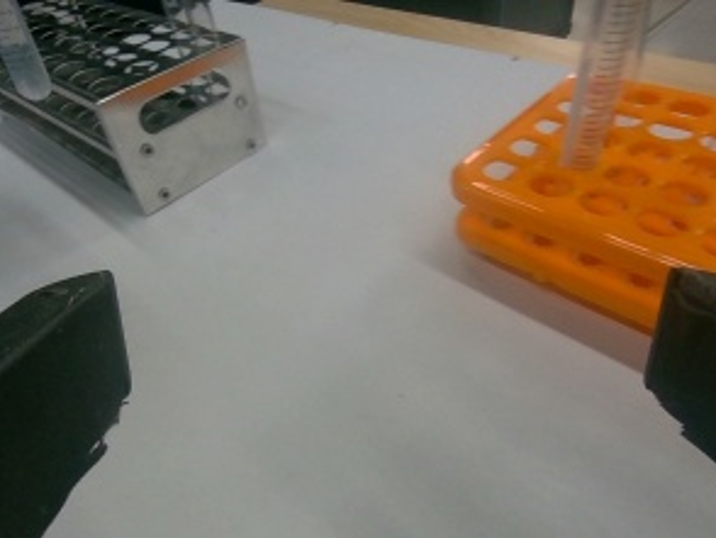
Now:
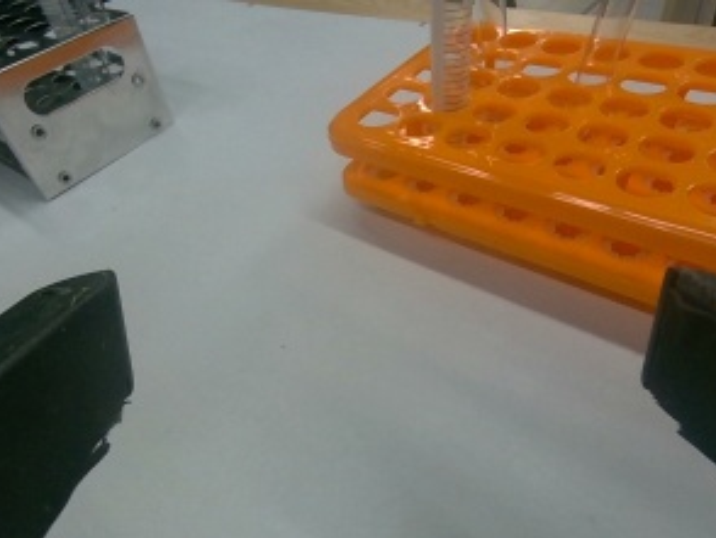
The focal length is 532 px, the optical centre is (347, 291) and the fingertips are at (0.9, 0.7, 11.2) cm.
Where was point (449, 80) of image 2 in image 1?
[583, 136]
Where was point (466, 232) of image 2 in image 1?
[585, 293]
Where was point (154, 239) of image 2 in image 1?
[256, 266]
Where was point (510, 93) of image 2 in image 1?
[634, 153]
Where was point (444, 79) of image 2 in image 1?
[579, 135]
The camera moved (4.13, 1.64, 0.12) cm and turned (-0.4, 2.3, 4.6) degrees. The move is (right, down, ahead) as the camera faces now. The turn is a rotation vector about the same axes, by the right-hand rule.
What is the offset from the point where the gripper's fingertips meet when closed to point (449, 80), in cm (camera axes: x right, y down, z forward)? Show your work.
In image 1: (583, 136)
Lens distortion: small
With the camera's turn undone = (583, 136) rotated by (0.4, -2.3, -4.6) degrees = (545, 117)
Parallax in x = 545 - 449 = 96 px
Pixels from centre = 545 - 347 = 198 px
Depth = (focal length * move right - pixels from centre * move ahead) / parallax = (532 * 4.13 - 198 * 0.12) / 96 = (2197.16 - 23.76) / 96 = 2173.4 / 96 = 22.6 cm
Right of the camera = (x - centre x) * depth / focal length = (449 - 347) * 22.6 / 532 = 4.3 cm
Down from the camera = (y - centre y) * depth / focal length = (80 - 291) * 22.6 / 532 = -9.0 cm
Offset = (right, down, depth) - fingertips = (4.3, -9.0, 22.6) - (0.9, 0.7, 11.2) = (3.4, -9.7, 11.4) cm
Between the fingers? no
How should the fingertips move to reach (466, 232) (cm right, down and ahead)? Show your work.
In image 1: (585, 293)
Lens distortion: small
With the camera's turn undone = (585, 293) rotated by (0.4, -2.3, -4.6) degrees = (559, 271)
Parallax in x = 559 - 466 = 93 px
Pixels from centre = 559 - 347 = 212 px
Depth = (focal length * move right - pixels from centre * move ahead) / parallax = (532 * 4.13 - 212 * 0.12) / 93 = (2197.16 - 25.44) / 93 = 2171.72 / 93 = 23.4 cm
Right of the camera = (x - centre x) * depth / focal length = (466 - 347) * 23.4 / 532 = 5.2 cm
Down from the camera = (y - centre y) * depth / focal length = (232 - 291) * 23.4 / 532 = -2.6 cm
Offset = (right, down, depth) - fingertips = (5.2, -2.6, 23.4) - (0.9, 0.7, 11.2) = (4.3, -3.3, 12.2) cm
Between the fingers? no
